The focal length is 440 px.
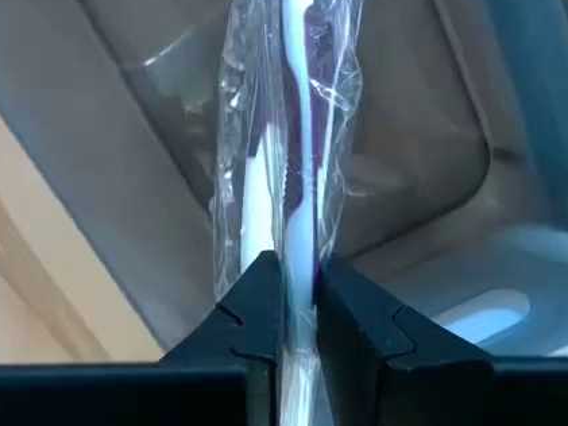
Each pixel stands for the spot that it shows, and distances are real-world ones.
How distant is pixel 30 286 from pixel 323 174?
158 millimetres

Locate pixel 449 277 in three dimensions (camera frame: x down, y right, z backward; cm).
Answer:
(2.5, 6.4, -17.4)

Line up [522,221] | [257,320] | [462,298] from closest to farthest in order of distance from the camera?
1. [257,320]
2. [462,298]
3. [522,221]

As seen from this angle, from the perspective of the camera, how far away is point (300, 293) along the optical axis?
94mm

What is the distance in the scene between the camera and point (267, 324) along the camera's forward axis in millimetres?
69

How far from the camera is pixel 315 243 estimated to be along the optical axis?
0.10m

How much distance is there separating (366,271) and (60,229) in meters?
0.13

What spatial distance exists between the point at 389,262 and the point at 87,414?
170mm

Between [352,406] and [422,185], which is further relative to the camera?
[422,185]

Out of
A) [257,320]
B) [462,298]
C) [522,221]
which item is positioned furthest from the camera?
[522,221]

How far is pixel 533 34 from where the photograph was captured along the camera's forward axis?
0.15m

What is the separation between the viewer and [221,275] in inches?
7.11

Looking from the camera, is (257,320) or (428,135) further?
(428,135)

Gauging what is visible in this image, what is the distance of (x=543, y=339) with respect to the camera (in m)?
0.13

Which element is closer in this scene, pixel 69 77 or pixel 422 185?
pixel 69 77

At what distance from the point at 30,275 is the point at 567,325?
0.20 m

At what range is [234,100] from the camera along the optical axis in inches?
5.77

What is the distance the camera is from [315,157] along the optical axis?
0.316 ft

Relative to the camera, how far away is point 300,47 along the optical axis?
0.330ft

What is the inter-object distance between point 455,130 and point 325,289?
0.12 metres

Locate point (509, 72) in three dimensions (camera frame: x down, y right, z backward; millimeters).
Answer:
(-53, 85, -167)

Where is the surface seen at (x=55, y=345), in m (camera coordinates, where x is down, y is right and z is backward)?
(0.062, -0.106, -0.200)

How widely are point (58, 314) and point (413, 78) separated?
0.18 meters
